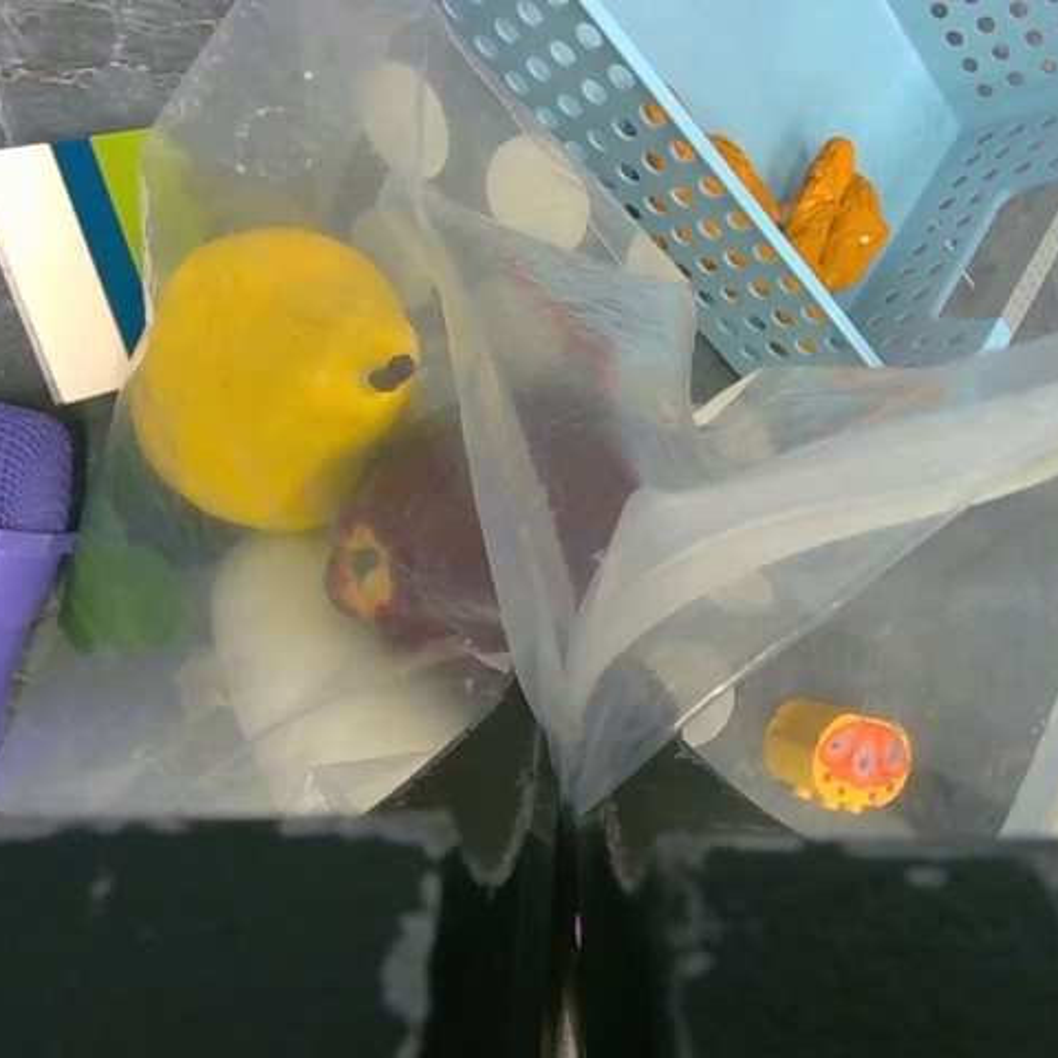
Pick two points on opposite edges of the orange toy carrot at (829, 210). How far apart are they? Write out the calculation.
Actual size ≈ 4.8 cm
Edge pixels: (809, 170), (861, 275)
Size in pixels = √((861 - 809)² + (275 - 170)²) = 117 px
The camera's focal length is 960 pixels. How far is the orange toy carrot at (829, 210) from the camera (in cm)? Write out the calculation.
Distance = focal length · actual size / size in pixels = 960 · 4.8 / 117 = 39.4 cm
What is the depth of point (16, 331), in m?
0.27
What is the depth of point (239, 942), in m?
0.03
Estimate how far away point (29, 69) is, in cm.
26.3
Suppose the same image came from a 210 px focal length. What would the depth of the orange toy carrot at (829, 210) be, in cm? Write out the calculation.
Distance = focal length · actual size / size in pixels = 210 · 4.8 / 117 = 8.6 cm
